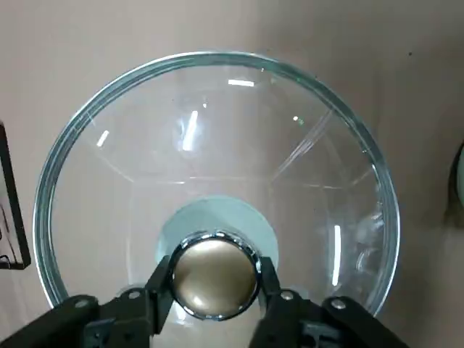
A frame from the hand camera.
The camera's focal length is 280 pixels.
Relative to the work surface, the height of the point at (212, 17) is 0 mm.
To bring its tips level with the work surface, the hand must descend 244 mm.
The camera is 378 mm above the work surface.
